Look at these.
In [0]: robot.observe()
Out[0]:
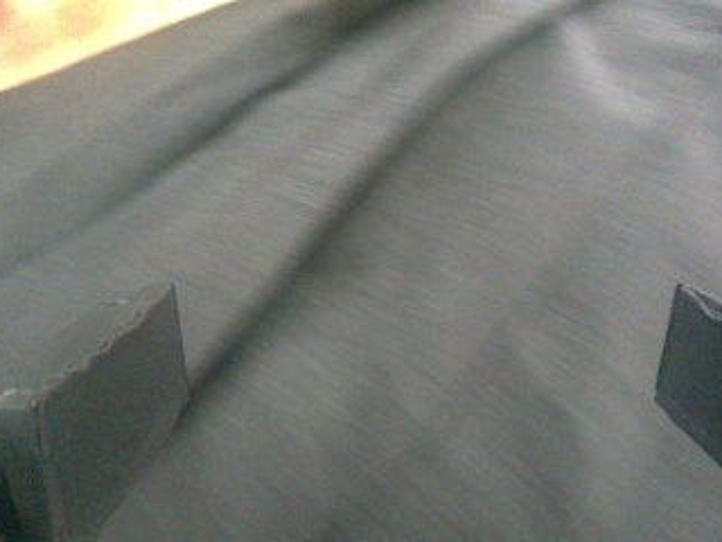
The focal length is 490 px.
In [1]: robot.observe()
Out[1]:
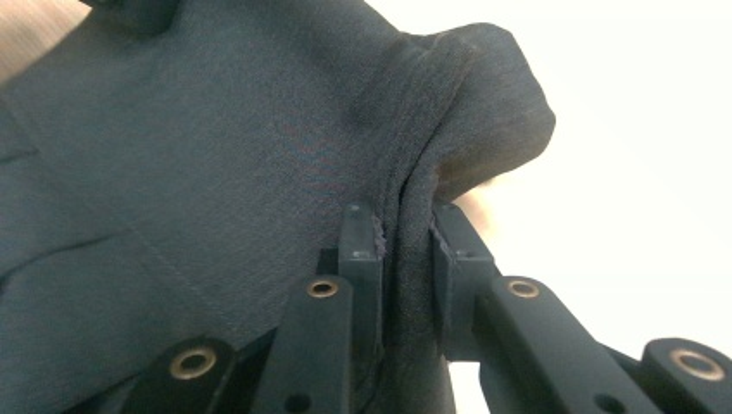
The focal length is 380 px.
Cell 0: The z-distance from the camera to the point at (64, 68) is 238 mm.
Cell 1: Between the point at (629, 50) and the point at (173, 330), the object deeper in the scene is the point at (629, 50).
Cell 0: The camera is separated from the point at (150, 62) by 235 mm.
